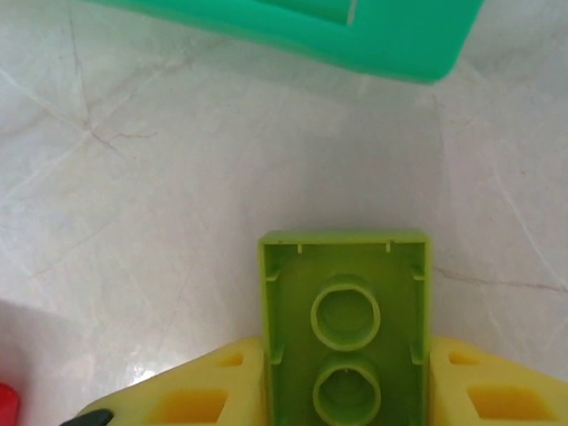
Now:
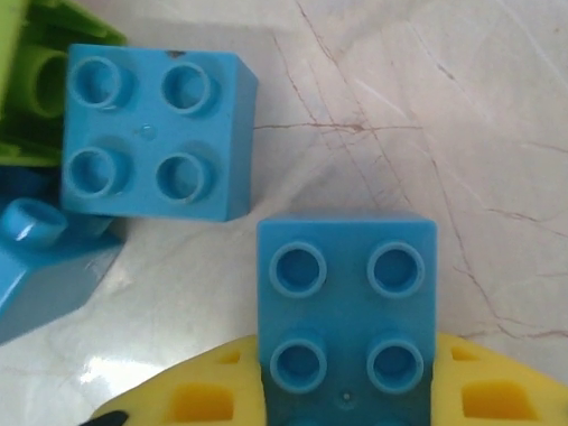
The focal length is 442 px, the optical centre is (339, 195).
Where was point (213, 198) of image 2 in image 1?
out of view
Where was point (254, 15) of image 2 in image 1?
out of view
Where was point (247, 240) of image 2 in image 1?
out of view
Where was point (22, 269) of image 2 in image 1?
out of view
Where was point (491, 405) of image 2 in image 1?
on the gripper
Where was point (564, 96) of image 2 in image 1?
out of view
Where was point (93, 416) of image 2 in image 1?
on the gripper
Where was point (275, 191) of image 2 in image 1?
out of view
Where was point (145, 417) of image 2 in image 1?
on the gripper
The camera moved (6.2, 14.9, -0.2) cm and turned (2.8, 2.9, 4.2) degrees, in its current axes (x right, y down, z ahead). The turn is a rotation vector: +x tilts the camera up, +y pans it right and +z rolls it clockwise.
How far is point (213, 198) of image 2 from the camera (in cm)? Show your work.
In image 1: out of view, so can't triangulate
Estimated depth ~ 8.2 cm
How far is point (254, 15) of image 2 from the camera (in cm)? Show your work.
In image 1: out of view, so can't triangulate
Estimated depth ~ 9.9 cm
